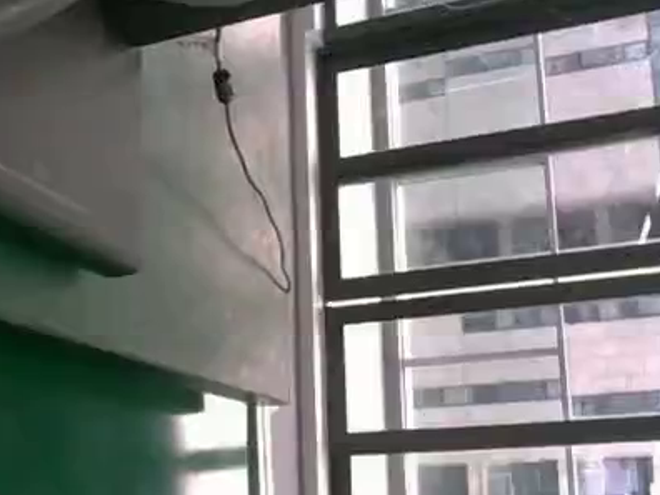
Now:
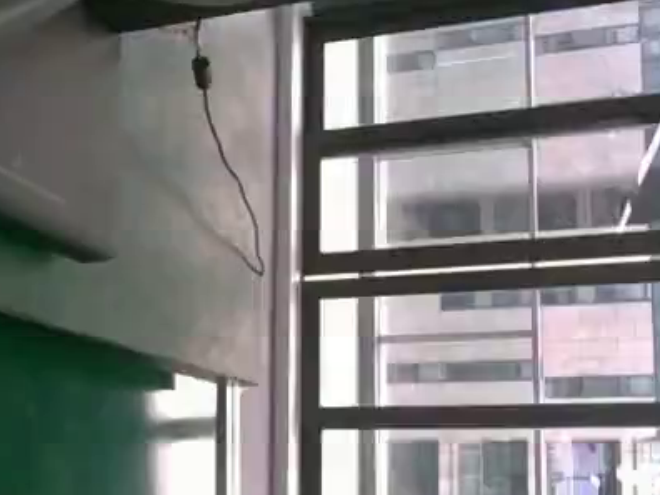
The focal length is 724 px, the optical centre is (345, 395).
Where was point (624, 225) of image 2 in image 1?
[644, 238]
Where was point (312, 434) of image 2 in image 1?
[341, 459]
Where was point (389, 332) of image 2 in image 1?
[413, 356]
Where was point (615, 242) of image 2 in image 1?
[636, 255]
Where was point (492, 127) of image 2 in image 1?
[507, 145]
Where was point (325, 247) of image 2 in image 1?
[346, 273]
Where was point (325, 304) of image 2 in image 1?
[349, 330]
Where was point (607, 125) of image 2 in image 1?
[622, 138]
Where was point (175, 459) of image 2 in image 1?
[206, 483]
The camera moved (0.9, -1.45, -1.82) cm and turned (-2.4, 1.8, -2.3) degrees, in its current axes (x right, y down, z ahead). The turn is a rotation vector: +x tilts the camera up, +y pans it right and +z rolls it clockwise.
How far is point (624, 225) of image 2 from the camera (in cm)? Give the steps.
Same point in image 1: (644, 238)
Lens distortion: small
With the camera's turn undone = (644, 238) rotated by (2.4, -1.8, 2.3) degrees = (627, 220)
Disparity in y = 220 - 225 = -5 px, too small to triangulate
Depth by eye ≈ 256.5 cm
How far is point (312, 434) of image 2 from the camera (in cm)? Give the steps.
Same point in image 1: (341, 459)
Lens distortion: small
With the camera's turn undone = (341, 459) rotated by (2.4, -1.8, 2.3) degrees = (316, 428)
Disparity in y = 428 - 434 = -6 px, too small to triangulate
Depth by eye ≈ 283.9 cm
